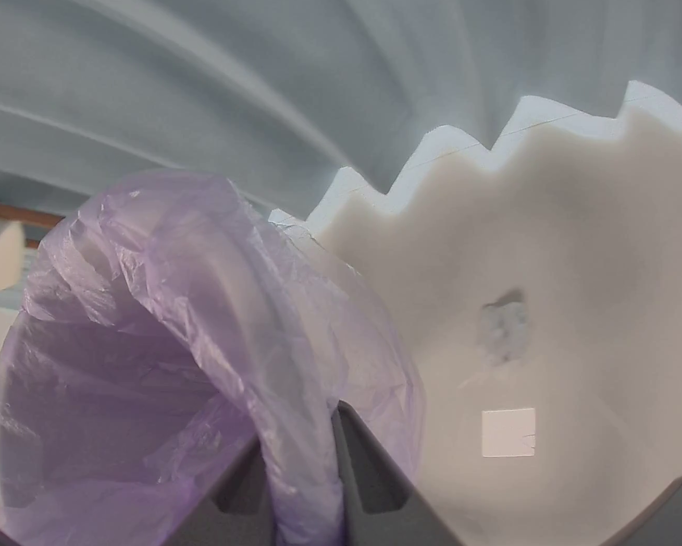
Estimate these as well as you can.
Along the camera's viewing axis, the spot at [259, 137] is 42.7 centimeters out.
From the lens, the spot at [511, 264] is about 41.2 centimeters away.
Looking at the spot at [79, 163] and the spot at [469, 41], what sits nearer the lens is the spot at [469, 41].
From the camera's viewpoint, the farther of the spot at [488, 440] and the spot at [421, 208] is the spot at [421, 208].
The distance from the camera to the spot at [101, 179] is 37.6 centimeters.
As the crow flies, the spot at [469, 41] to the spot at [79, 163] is 62.1 centimeters.
